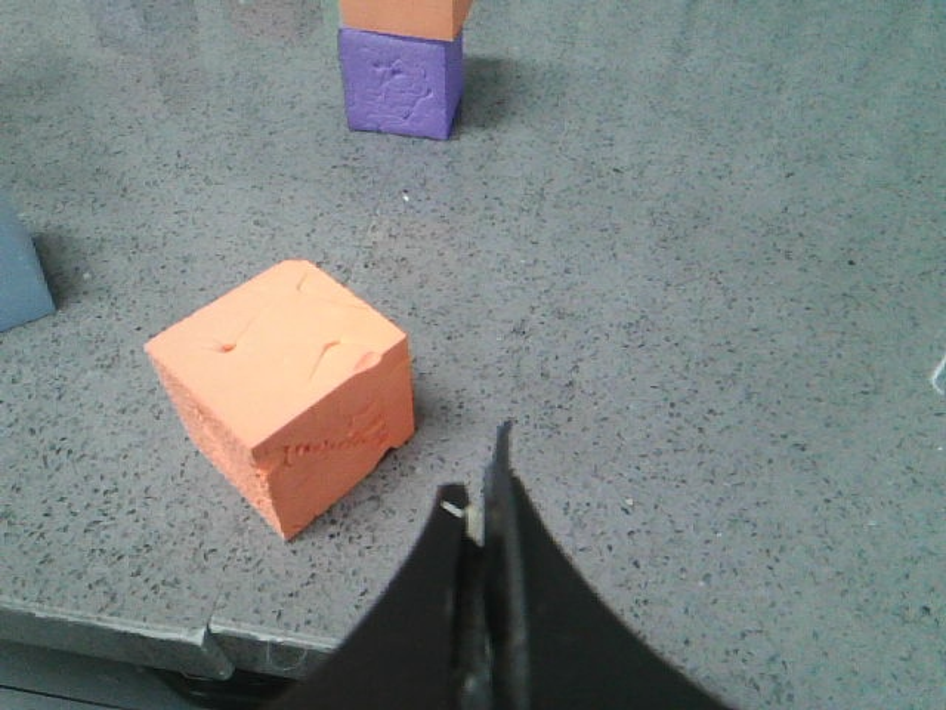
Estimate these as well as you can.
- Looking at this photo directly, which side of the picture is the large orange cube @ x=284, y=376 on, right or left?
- left
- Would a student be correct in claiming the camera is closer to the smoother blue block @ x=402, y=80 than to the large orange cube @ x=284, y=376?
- no
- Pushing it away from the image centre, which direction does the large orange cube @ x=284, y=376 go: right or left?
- left
